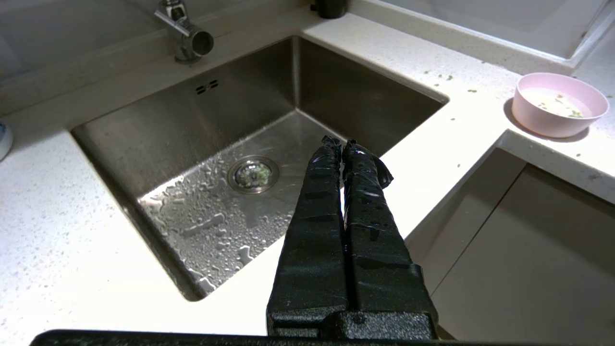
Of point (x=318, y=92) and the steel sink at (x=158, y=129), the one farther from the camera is point (x=318, y=92).
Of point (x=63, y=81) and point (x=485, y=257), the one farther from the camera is point (x=485, y=257).
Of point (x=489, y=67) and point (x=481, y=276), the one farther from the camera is point (x=481, y=276).
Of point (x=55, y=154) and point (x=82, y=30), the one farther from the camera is point (x=82, y=30).
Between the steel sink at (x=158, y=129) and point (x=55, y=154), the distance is 19.4 cm.
